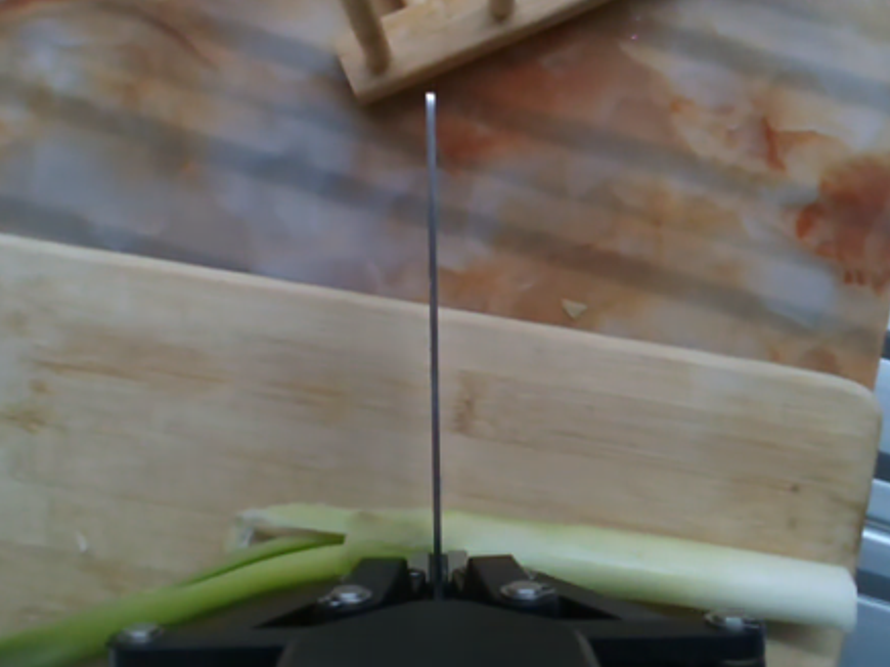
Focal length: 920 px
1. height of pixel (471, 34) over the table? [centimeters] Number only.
1.6
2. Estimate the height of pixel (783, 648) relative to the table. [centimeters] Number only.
1.9
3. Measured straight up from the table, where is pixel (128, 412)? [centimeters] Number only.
1.7
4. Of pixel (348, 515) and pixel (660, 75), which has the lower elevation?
pixel (660, 75)
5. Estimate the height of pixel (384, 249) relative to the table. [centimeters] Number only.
0.0
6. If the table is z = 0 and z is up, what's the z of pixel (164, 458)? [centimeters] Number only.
1.7
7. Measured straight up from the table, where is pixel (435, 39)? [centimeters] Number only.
1.6
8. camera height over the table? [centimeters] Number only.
31.7
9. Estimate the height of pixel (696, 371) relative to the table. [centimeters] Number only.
1.7
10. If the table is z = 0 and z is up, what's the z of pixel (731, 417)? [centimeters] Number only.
1.7
